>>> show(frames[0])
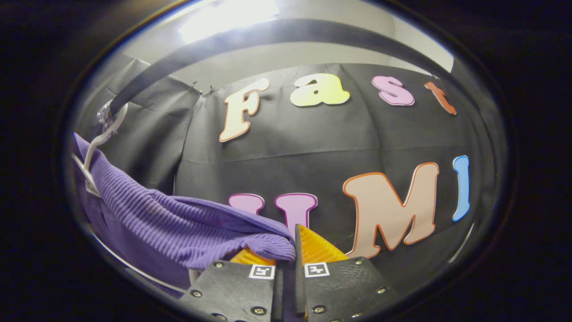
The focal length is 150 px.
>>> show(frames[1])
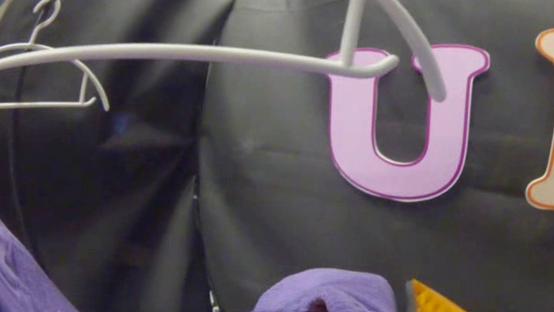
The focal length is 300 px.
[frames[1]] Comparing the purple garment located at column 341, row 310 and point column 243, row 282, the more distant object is point column 243, row 282.
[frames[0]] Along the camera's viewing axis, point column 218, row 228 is 5.3 in out.
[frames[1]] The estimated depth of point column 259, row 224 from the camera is 24.8 in.
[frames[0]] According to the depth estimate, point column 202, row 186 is 20.3 in from the camera.
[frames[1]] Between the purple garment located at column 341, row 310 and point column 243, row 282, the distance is 25.7 in.
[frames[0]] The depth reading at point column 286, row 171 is 17.4 in.
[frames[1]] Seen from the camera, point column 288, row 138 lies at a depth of 23.2 in.
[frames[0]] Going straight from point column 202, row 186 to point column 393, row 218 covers 27.4 in.
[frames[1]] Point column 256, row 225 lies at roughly 25.0 in from the camera.
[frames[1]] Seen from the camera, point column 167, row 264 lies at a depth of 27.1 in.
